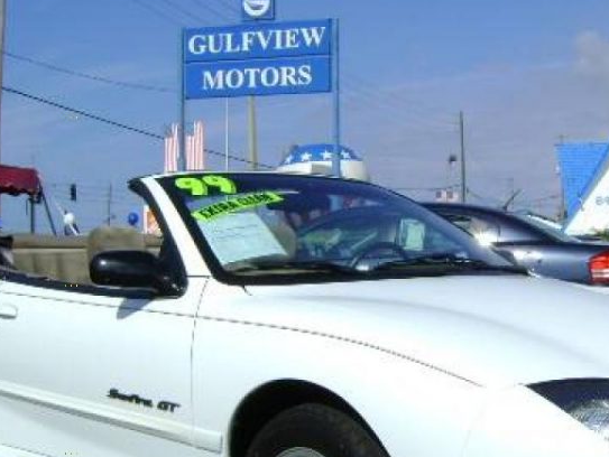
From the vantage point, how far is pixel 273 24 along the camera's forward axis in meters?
19.1

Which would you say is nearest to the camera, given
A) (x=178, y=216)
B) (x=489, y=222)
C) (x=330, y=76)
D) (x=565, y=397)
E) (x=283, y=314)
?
(x=565, y=397)

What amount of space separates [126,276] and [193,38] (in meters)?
15.9

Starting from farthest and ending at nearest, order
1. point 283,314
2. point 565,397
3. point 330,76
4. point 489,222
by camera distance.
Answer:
point 330,76, point 489,222, point 283,314, point 565,397

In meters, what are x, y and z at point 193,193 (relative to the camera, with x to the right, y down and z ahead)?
(-0.43, -0.13, 4.26)

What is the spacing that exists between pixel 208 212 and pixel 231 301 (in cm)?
58

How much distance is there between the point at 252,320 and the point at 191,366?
0.31 meters

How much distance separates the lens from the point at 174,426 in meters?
3.71

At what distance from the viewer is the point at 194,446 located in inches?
143

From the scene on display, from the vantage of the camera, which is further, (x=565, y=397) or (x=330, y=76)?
(x=330, y=76)

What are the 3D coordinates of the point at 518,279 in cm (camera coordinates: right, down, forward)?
(82, 19, 411)

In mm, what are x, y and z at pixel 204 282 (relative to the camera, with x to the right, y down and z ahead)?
(-347, 191, 3813)

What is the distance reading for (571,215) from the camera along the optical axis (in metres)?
52.8

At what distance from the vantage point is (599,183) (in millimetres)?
52438

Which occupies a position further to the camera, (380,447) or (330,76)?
(330,76)

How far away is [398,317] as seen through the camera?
3265 mm

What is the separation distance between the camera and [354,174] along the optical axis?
806 inches

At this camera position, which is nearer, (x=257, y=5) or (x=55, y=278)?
(x=55, y=278)

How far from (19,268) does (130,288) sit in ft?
5.97

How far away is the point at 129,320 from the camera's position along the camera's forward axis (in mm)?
3991

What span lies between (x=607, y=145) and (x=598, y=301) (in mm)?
50921

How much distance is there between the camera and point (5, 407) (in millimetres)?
4653

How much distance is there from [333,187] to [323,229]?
46 cm
